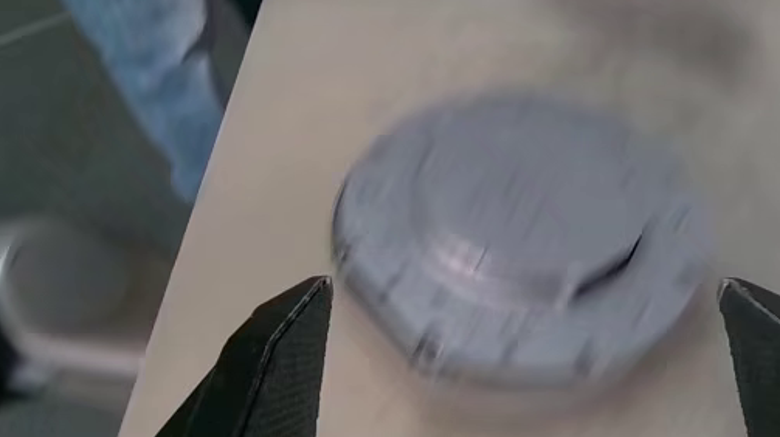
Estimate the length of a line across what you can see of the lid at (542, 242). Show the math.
True span ≈ 8.8 cm
Endpoints: (332, 242), (706, 242)
Apparent span = 706 − 332 = 374 px
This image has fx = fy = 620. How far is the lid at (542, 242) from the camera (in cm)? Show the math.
Distance from the camera = focal length × true span ÷ apparent span = 620 × 8.8 ÷ 374 = 14.6 cm
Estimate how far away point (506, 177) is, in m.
0.15
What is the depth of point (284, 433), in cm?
7.6
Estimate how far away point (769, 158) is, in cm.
20.1
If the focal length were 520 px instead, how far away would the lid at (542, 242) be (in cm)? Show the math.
Distance from the camera = focal length × true span ÷ apparent span = 520 × 8.8 ÷ 374 = 12.2 cm
